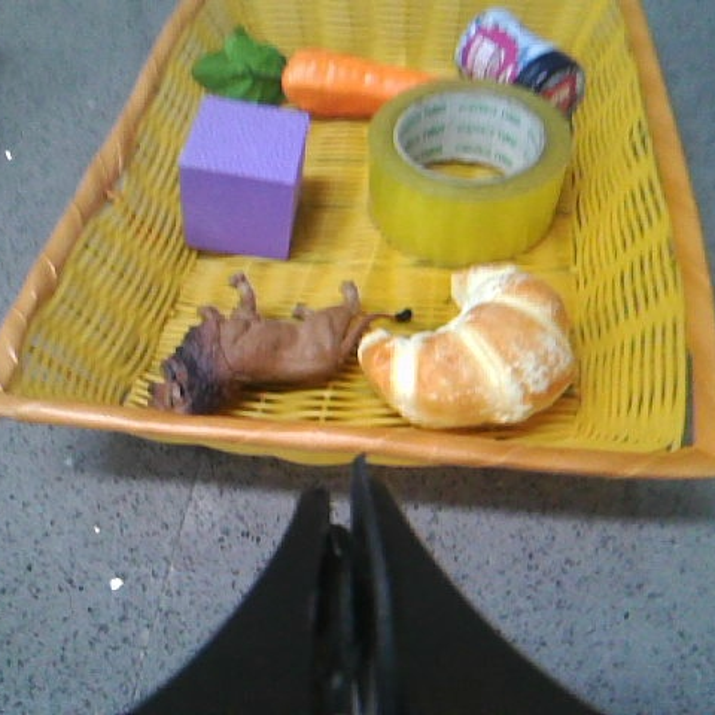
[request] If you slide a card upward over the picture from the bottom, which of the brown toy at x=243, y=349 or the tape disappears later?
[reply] the tape
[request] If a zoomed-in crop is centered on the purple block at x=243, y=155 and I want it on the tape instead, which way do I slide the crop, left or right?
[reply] right
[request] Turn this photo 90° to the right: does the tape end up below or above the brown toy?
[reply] below
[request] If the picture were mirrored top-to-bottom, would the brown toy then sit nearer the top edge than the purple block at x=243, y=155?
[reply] yes
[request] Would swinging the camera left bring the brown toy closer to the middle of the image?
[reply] yes
